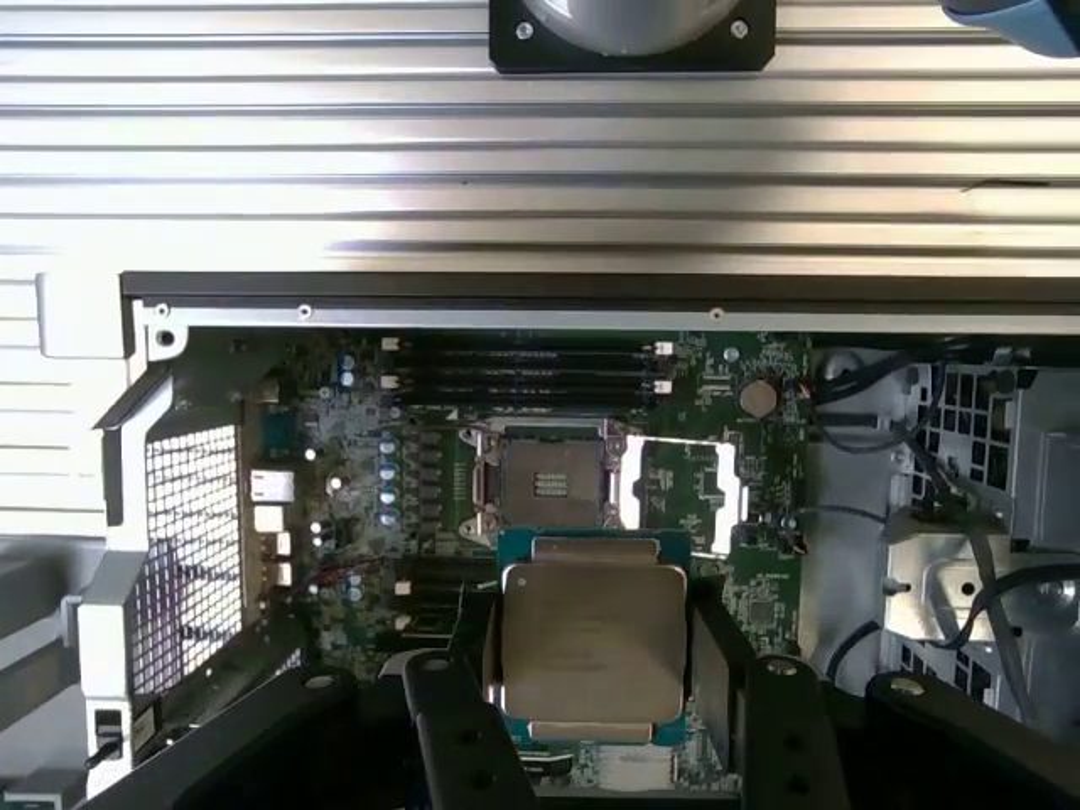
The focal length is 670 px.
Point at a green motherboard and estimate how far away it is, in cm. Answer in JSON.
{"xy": [383, 421], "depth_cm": 37.8}
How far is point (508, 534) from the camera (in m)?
0.16
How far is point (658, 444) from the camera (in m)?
0.37
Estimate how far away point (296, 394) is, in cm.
37.8
